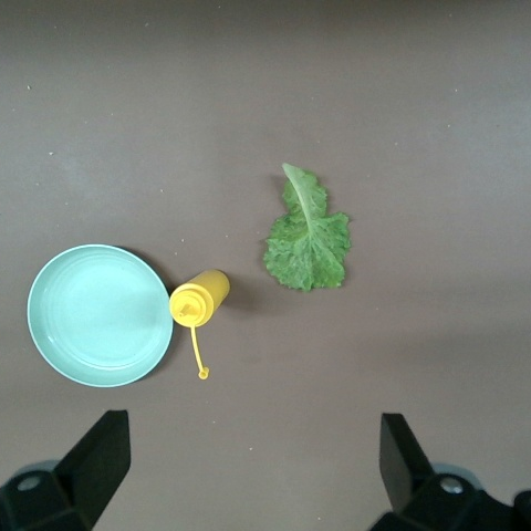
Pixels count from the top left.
From the yellow squeeze bottle, the jaws are off to the right as seen in the photo.
Which way the lettuce leaf moves to reach the yellow squeeze bottle, left or right in the image: left.
